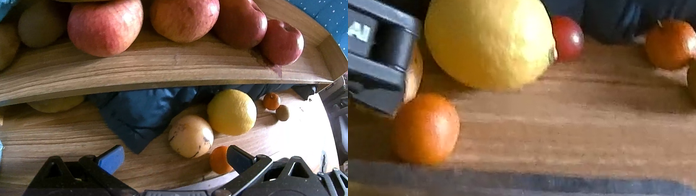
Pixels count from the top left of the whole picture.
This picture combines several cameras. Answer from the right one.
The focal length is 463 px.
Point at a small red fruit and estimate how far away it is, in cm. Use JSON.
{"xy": [568, 38], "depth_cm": 23.4}
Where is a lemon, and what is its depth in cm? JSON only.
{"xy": [490, 29], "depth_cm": 19.8}
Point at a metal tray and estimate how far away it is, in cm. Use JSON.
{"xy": [421, 193], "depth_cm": 19.0}
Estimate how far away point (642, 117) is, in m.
0.23
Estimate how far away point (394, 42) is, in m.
0.11
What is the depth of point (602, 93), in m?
0.24
